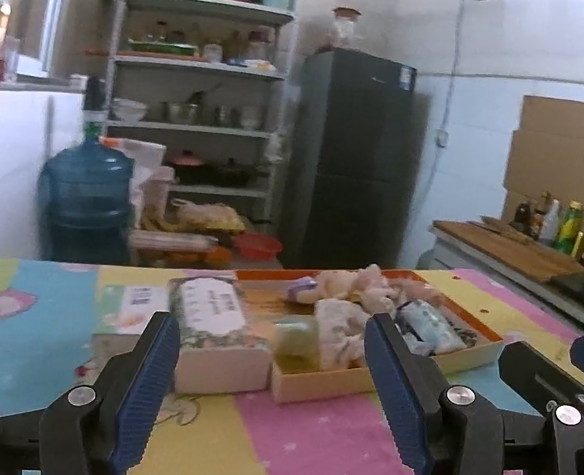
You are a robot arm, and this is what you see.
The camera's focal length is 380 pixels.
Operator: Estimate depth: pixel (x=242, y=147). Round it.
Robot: 244 cm.
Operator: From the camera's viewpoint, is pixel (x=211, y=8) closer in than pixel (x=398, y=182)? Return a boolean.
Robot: True
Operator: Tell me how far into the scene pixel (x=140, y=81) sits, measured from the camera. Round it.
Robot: 209 cm.
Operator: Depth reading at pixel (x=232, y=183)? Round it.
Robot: 225 cm.
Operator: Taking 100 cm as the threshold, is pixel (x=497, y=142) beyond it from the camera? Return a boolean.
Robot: True
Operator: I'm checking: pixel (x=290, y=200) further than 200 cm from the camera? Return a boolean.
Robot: True
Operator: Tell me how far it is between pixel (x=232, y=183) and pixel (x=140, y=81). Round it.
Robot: 87 cm.
